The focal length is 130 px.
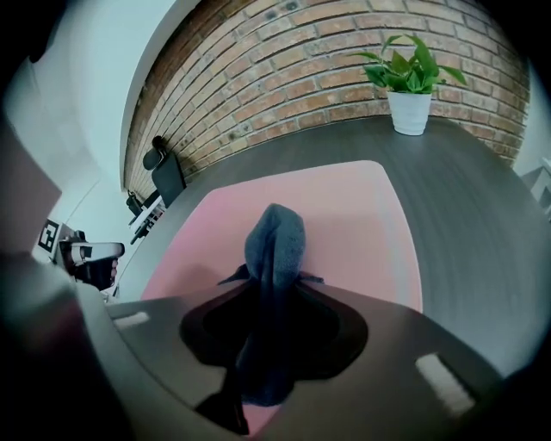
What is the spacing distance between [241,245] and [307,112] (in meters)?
0.49

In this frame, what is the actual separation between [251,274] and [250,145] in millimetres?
613

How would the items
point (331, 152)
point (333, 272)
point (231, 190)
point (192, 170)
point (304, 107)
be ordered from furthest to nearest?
point (192, 170)
point (304, 107)
point (231, 190)
point (331, 152)
point (333, 272)

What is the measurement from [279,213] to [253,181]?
7.70 inches

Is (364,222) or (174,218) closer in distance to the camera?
(364,222)

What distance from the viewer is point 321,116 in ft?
1.26

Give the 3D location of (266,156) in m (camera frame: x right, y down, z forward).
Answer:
(-0.031, -0.188, 0.391)

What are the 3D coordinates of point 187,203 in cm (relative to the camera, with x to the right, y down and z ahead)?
(-33.3, -4.5, 43.3)

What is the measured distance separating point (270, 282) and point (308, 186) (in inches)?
6.22

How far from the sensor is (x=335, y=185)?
7.11 inches

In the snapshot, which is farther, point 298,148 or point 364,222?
point 298,148

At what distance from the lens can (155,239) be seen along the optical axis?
0.37 metres

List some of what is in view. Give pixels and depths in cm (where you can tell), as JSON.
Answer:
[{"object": "potted plant", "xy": [409, 104]}, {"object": "dark cloth", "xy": [274, 245], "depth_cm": 10.8}]

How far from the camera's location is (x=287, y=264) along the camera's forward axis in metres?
0.10

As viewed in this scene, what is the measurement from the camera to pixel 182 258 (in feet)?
0.72

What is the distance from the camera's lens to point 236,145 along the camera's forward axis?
588 mm

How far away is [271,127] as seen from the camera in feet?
1.56

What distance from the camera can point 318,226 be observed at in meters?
0.15
